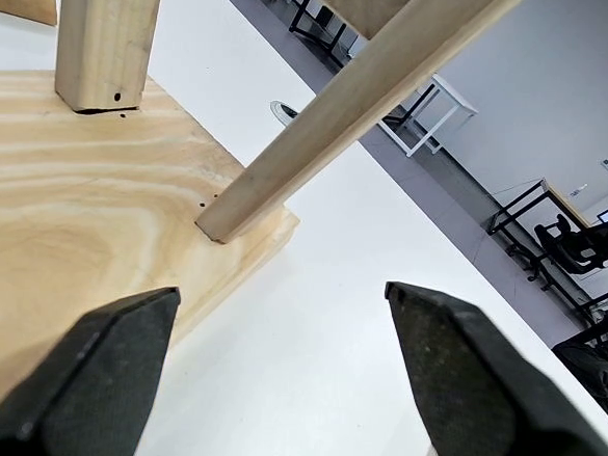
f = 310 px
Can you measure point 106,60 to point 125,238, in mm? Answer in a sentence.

It comes to 83 millimeters.

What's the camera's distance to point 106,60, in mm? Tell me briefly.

About 143 millimeters from the camera.

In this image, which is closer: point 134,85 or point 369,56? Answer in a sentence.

It looks like point 369,56 is nearer.

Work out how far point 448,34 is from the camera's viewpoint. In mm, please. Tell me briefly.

88 millimeters.

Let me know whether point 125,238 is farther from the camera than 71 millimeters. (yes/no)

Yes.

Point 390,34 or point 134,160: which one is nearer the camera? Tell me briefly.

Point 390,34, by the look of it.

